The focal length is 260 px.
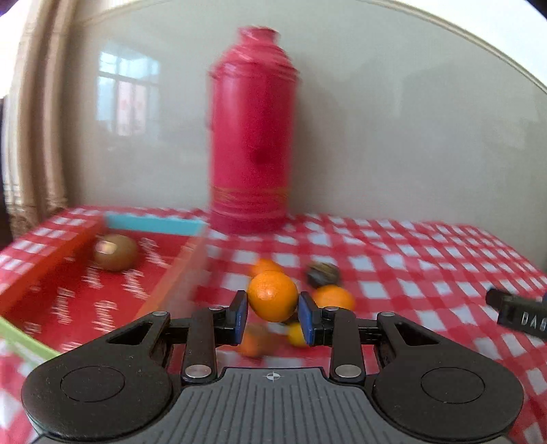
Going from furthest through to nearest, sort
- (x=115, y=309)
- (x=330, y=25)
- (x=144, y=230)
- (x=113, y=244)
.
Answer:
(x=330, y=25) > (x=144, y=230) > (x=113, y=244) > (x=115, y=309)

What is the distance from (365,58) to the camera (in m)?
0.44

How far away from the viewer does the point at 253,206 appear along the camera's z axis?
41.4 centimetres

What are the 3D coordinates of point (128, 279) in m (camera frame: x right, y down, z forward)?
(-0.183, 0.055, 0.282)

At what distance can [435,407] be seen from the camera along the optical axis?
4.0cm

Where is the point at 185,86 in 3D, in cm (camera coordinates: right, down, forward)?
(-19.5, -33.2, 47.4)

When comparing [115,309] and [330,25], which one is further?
[330,25]

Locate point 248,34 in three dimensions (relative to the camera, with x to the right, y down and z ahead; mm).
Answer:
(-42, -344, 334)

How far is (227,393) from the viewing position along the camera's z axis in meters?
0.05

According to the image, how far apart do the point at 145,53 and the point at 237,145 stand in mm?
393

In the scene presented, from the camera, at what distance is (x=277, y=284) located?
139 mm

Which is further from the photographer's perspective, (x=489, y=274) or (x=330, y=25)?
(x=330, y=25)

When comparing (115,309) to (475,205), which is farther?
(475,205)

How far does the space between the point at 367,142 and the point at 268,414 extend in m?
0.57

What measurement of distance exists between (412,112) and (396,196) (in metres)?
0.21

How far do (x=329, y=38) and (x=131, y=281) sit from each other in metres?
0.59

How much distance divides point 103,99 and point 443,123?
85.4 cm

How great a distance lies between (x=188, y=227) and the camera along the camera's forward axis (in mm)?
324

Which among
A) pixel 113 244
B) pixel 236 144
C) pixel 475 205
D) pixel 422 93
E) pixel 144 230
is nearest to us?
pixel 113 244

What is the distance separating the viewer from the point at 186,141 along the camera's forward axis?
52.3 centimetres

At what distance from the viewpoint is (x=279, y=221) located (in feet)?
1.48

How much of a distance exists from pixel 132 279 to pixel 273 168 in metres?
0.27

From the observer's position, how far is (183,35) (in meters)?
0.42
